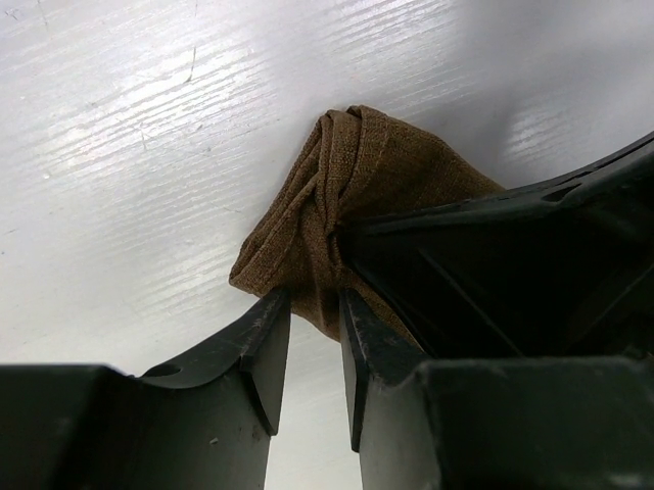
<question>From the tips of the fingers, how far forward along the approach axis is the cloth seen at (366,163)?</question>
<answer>Roughly 29 mm</answer>
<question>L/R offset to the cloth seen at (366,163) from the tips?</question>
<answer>Right 19 mm</answer>
